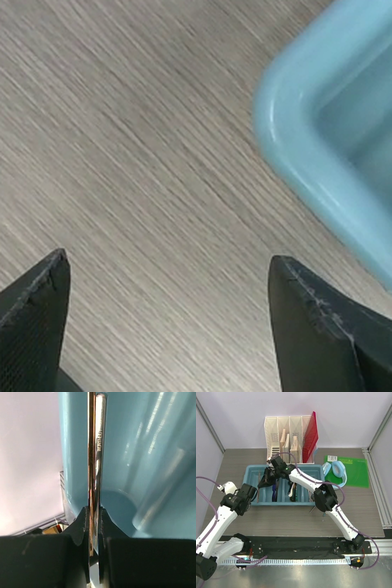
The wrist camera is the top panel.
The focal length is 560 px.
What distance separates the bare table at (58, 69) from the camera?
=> about 29.3 cm
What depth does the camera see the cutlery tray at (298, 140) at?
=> about 19.8 cm
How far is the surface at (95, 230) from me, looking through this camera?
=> about 29.9 cm
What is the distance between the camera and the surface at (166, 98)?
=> about 29.2 cm
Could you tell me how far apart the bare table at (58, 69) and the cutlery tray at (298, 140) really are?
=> about 15.3 cm
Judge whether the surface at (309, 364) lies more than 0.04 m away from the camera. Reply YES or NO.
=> YES
